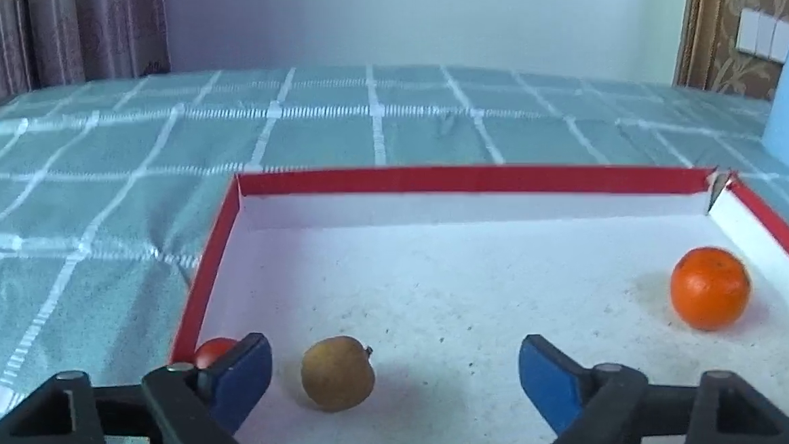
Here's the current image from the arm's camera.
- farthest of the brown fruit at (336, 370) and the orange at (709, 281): the orange
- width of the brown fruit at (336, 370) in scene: 26 mm
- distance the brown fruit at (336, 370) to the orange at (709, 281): 176 mm
